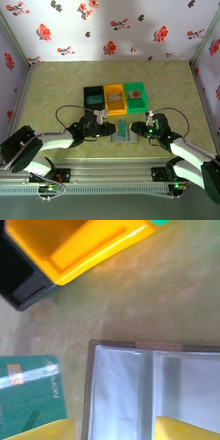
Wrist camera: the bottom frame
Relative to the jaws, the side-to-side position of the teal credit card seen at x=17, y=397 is 2 in left.
